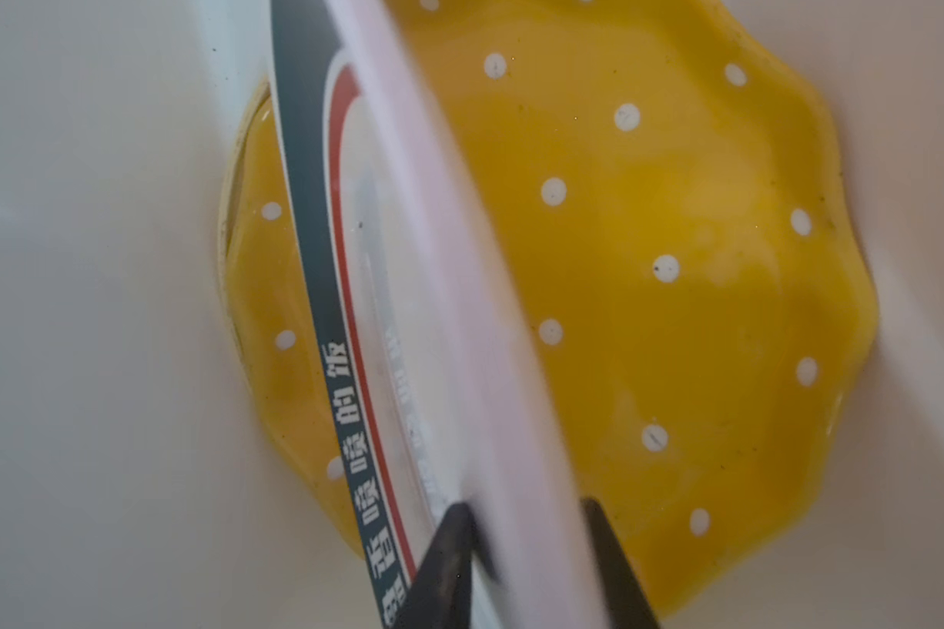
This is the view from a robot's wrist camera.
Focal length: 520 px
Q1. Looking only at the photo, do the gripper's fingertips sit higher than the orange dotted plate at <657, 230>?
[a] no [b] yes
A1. a

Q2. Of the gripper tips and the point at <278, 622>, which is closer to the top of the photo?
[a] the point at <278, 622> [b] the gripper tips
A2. b

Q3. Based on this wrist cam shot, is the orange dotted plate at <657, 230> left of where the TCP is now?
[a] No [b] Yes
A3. a

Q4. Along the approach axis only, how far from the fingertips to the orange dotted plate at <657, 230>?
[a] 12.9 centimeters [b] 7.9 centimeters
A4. b

